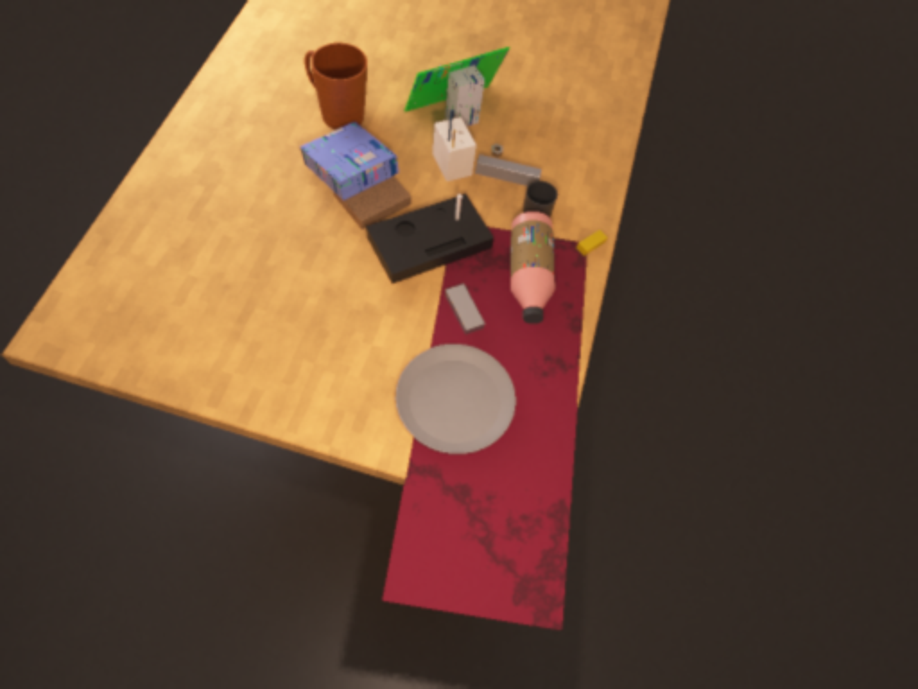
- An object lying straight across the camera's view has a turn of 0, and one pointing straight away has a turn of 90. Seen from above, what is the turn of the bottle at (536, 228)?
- 88 degrees
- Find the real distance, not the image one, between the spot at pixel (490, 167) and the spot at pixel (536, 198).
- 9.2 centimetres
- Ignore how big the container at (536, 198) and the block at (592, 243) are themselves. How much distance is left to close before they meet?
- 7.0 centimetres
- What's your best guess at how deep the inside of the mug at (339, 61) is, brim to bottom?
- 10.8 centimetres
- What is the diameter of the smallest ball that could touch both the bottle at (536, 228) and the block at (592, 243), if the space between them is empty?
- 4.8 centimetres
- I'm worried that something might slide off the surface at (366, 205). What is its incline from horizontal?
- 1 degree
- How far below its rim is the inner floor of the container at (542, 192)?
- 3.9 centimetres
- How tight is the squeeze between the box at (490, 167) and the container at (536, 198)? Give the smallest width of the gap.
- 1.9 centimetres
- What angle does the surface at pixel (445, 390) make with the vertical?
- 90 degrees
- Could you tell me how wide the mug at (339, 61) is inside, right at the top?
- 8.5 centimetres
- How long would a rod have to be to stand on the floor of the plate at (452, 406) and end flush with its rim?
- 1.2 centimetres
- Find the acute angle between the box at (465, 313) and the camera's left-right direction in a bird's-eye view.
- 66 degrees
